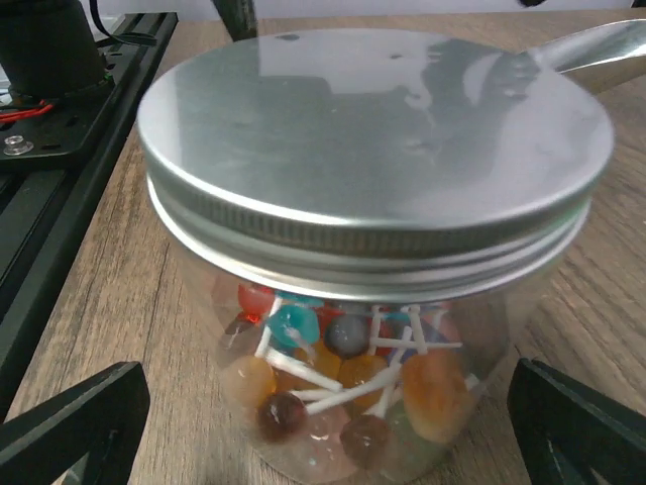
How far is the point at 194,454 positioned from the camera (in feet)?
0.39

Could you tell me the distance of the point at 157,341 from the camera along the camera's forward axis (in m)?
0.15

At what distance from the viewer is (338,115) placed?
2.59 inches

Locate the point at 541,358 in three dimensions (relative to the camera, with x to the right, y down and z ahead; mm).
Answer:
(81, 43, 144)

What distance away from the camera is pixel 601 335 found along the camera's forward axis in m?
0.15

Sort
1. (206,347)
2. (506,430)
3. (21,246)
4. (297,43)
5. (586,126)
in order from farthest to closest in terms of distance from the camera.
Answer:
(21,246), (206,347), (506,430), (297,43), (586,126)

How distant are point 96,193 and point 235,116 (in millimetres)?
194

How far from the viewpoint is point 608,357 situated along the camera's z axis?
144 mm

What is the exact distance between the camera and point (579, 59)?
0.27m

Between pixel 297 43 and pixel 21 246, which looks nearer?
pixel 297 43

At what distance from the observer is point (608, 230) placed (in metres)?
0.20

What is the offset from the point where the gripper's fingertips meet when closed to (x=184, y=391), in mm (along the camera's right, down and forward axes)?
(-49, 17, 39)

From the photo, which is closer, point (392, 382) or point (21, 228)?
point (392, 382)

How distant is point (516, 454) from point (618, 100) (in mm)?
327

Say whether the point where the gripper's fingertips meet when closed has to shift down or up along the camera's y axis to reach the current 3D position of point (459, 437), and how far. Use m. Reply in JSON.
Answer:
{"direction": "down", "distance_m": 0.026}

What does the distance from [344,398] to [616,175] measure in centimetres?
24.8

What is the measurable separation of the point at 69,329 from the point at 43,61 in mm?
204

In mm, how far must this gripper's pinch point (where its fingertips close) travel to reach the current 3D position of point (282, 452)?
22

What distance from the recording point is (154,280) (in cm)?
17.2

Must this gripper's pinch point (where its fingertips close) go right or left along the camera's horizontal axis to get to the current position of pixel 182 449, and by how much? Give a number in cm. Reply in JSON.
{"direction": "left", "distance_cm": 4.4}

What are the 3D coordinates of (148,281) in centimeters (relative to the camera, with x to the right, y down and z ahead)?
(-7.5, 1.7, 17.1)

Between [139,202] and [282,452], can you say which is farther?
[139,202]

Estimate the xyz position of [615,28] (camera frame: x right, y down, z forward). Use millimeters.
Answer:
(198, -144, 263)

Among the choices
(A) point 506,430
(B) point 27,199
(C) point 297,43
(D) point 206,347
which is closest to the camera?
(C) point 297,43

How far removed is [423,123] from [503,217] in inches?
0.91

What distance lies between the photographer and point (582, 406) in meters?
0.07
